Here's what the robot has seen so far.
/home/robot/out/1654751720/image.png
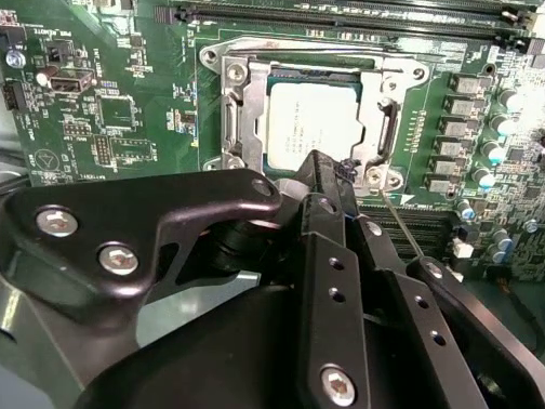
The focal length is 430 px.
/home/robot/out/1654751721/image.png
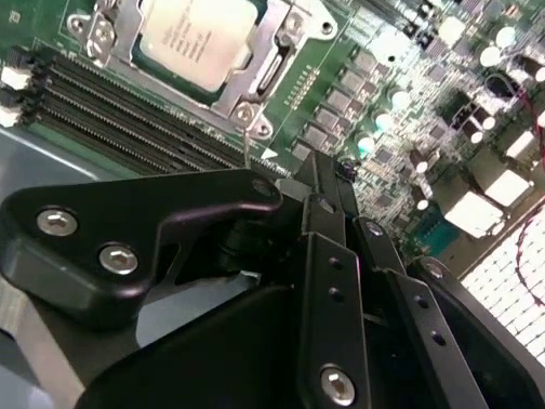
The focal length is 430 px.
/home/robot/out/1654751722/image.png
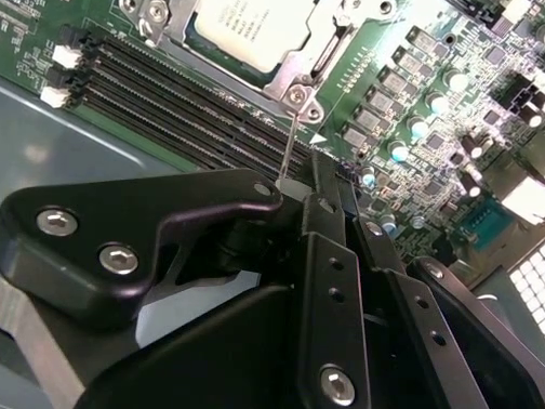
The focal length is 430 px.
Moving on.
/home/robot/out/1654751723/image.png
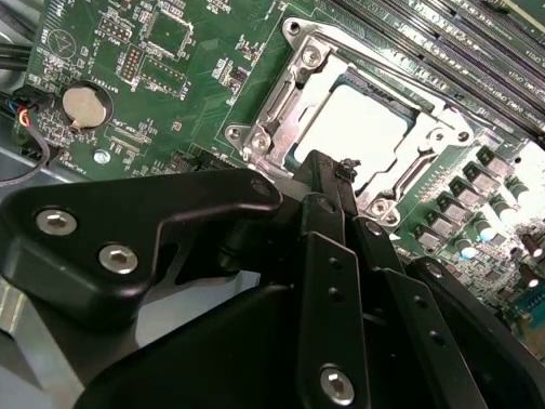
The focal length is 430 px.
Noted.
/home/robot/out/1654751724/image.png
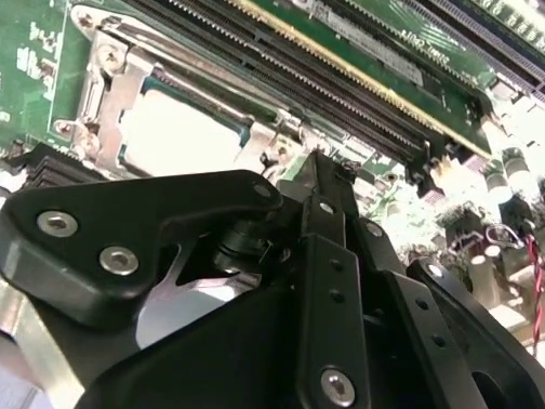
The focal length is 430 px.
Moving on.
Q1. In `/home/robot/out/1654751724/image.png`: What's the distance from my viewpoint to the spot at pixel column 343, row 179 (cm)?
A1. 15.3

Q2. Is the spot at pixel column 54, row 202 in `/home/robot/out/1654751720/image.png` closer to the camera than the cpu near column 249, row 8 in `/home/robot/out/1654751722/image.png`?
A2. yes

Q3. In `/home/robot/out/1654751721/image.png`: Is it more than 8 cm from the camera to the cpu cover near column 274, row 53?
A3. yes

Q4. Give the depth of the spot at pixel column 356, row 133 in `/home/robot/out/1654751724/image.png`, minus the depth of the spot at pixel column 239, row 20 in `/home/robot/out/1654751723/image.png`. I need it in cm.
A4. -2.6

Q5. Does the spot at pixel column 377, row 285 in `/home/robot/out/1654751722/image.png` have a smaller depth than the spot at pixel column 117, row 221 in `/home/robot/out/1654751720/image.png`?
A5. no

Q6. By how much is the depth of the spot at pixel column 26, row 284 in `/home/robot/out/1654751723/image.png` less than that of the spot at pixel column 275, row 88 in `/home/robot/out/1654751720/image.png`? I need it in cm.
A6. 12.0

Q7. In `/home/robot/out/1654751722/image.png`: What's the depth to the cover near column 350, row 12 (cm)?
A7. 17.5

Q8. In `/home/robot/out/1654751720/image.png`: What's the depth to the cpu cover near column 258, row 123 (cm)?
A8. 20.0

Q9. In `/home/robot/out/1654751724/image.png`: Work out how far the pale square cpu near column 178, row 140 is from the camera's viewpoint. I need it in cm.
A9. 16.8

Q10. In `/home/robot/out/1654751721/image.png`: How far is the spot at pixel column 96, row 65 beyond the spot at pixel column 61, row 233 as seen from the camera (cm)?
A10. 12.9

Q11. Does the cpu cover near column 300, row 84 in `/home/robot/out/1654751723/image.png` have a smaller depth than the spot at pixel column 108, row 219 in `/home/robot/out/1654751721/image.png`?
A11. no

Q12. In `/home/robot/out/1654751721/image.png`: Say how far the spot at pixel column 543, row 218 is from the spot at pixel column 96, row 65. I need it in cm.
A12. 21.1

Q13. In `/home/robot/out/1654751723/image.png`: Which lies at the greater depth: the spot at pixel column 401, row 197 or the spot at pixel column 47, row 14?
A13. spot at pixel column 401, row 197

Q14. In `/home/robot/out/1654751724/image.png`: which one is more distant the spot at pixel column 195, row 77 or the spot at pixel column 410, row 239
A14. spot at pixel column 410, row 239

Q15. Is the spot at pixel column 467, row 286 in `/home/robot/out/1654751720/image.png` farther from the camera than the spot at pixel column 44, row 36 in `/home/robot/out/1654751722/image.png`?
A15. yes

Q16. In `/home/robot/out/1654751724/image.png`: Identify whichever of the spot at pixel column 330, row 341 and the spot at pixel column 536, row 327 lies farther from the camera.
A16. spot at pixel column 536, row 327

